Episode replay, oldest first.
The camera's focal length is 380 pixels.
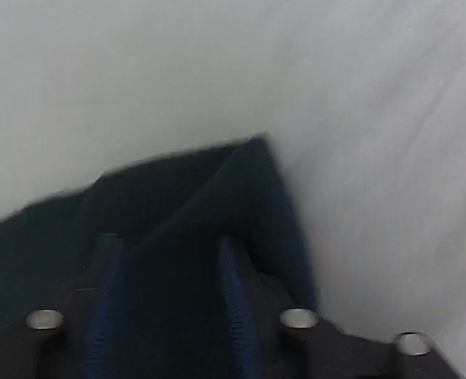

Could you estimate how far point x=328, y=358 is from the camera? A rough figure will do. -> 0.07m.
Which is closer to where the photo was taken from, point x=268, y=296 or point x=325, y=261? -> Point x=268, y=296.
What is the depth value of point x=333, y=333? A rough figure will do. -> 0.08m.
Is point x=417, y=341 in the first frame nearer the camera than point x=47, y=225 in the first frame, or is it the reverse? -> Point x=417, y=341 in the first frame.
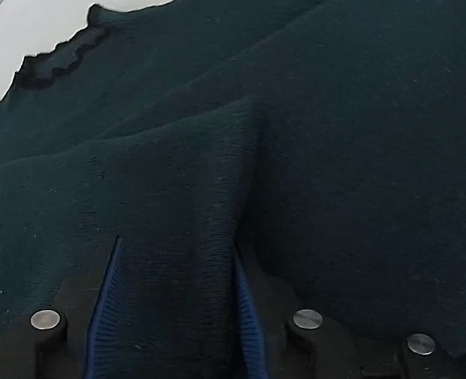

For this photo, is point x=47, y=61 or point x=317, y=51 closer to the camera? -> Point x=317, y=51.
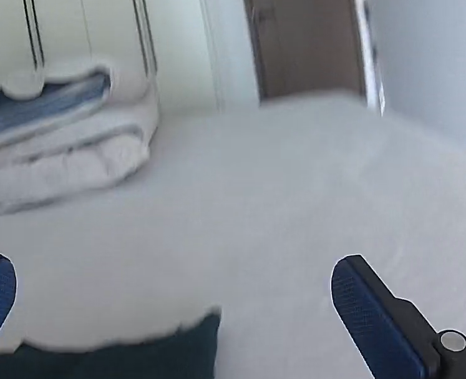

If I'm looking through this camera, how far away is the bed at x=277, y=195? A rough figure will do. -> 0.89m.
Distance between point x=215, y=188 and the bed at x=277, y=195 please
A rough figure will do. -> 0.17m.
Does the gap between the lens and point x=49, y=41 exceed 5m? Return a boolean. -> False
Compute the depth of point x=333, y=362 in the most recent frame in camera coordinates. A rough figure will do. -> 0.40m.
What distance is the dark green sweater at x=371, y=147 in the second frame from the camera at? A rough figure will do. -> 0.12m.
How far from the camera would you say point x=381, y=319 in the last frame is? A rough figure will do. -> 0.09m.
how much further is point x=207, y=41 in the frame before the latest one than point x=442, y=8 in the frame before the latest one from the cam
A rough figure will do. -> 0.06m.
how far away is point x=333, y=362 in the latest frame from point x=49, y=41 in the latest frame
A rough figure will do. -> 2.81m.
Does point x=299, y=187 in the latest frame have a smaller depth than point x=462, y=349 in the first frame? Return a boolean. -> False
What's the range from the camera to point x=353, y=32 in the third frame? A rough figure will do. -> 2.73m.
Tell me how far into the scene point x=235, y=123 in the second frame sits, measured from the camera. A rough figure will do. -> 0.13m.
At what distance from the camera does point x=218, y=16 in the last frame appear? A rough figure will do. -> 2.69m.
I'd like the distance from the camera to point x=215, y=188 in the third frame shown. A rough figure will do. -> 0.98m.
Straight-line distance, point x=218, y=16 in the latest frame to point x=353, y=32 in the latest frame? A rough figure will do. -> 1.06m.
